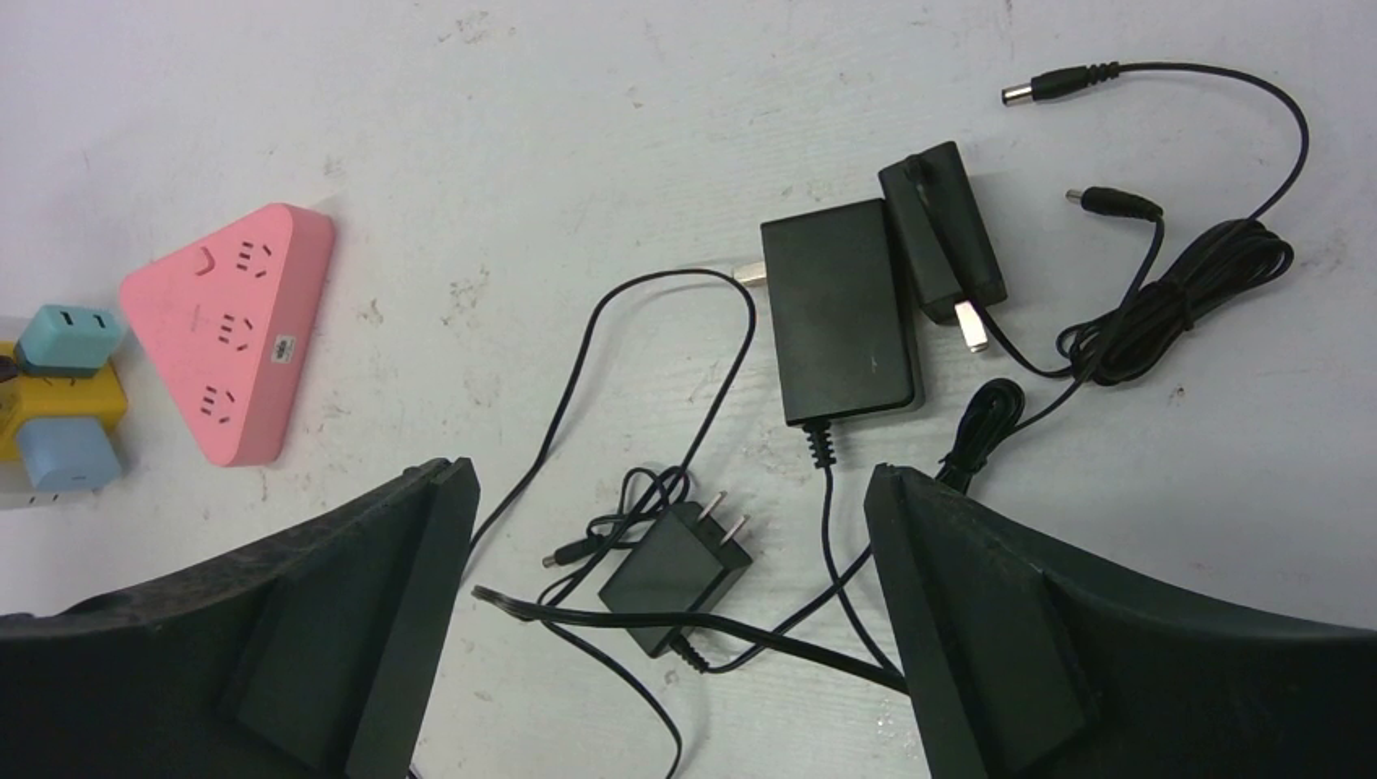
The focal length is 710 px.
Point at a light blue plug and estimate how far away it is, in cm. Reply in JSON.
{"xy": [73, 333], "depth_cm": 44.9}
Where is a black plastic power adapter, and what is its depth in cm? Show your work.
Pixel: (939, 236)
Endpoints: (910, 156), (977, 349)
Size in the image = √((977 - 910)² + (349 - 156)²) = 204 px
Physical size ≈ 6.4 cm
Distance = focal length · physical size / size in the image = 710 · 6.4 / 204 = 22.3 cm
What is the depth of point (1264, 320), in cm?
20.9
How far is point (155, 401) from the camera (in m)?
0.48
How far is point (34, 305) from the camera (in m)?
0.57
